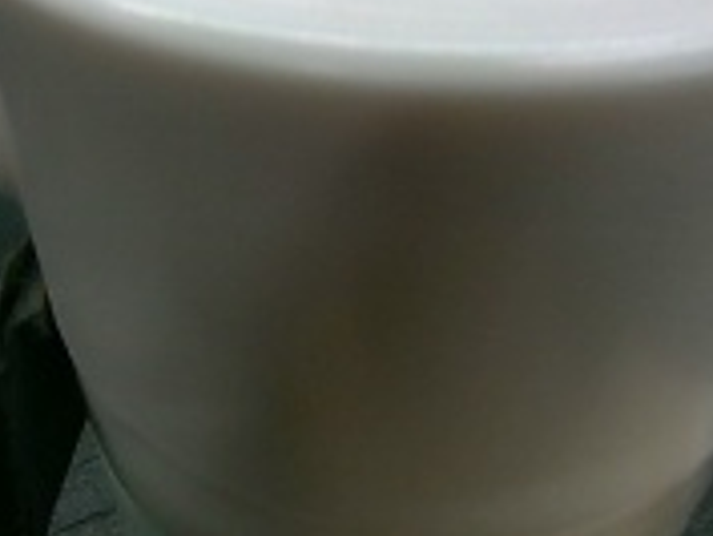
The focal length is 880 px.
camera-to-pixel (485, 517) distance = 7 centimeters
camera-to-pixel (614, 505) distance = 8 centimeters
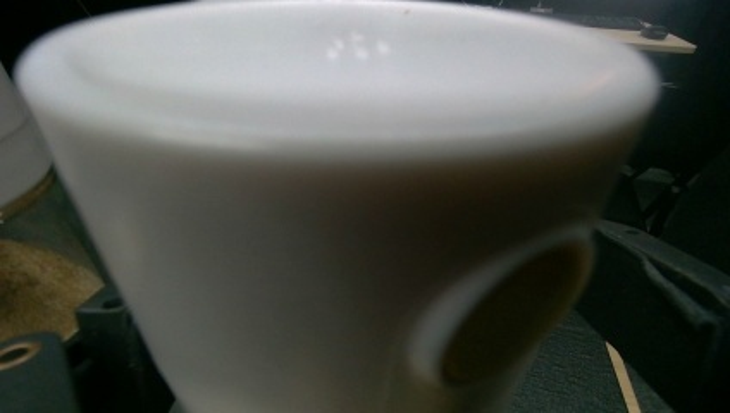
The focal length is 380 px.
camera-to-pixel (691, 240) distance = 100 centimeters
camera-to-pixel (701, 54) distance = 154 centimeters
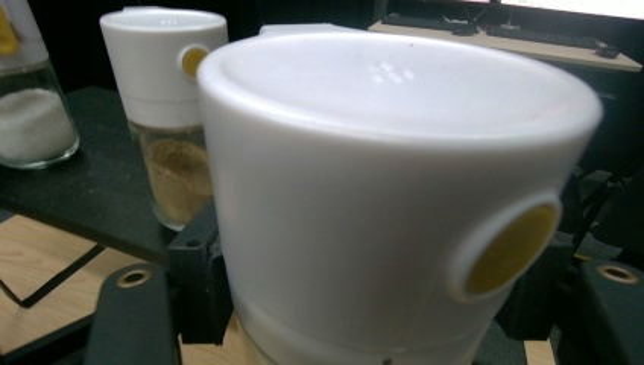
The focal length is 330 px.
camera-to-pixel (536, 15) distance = 156 centimeters
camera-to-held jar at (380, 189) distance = 4 centimeters
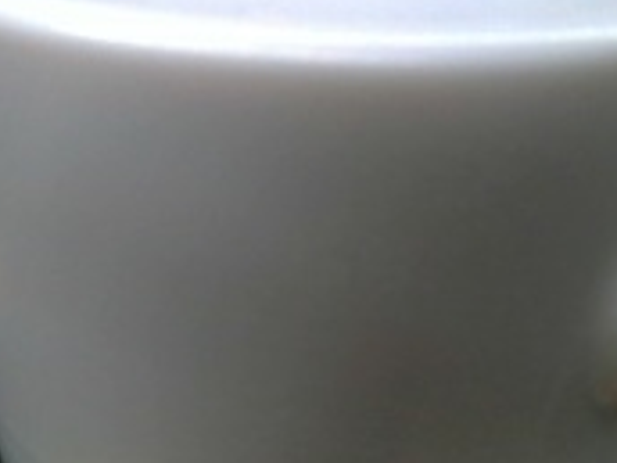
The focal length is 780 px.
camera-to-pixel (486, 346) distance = 5 centimeters
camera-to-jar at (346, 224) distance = 4 centimeters
